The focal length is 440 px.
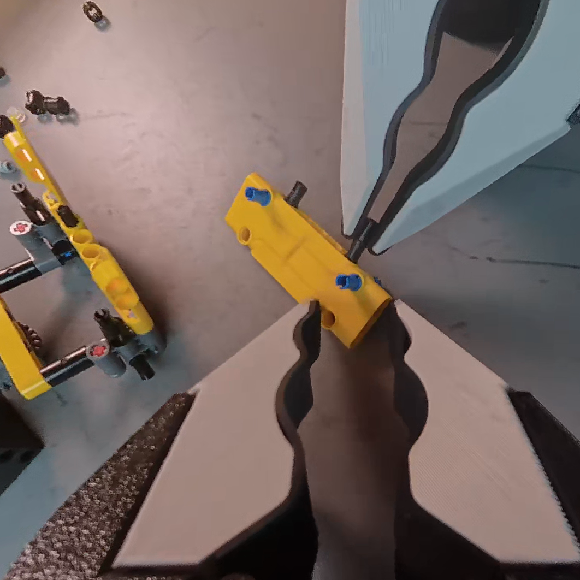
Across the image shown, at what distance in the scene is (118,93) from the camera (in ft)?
0.774

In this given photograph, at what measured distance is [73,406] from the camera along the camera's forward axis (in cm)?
18.2

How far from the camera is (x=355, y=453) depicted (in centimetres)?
13.9

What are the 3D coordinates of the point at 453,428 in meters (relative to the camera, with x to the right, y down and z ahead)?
(0.032, 0.028, 0.078)

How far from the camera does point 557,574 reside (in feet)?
0.167

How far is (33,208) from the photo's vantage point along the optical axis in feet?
0.624

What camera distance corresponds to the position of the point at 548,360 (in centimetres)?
12.9

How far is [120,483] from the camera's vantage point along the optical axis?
7.6cm

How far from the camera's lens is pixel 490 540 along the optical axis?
5.7 cm

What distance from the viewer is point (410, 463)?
0.072 meters

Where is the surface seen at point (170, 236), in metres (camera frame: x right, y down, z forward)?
(-0.045, -0.018, 0.197)

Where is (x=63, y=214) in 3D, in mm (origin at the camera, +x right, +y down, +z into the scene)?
(-78, -24, 182)
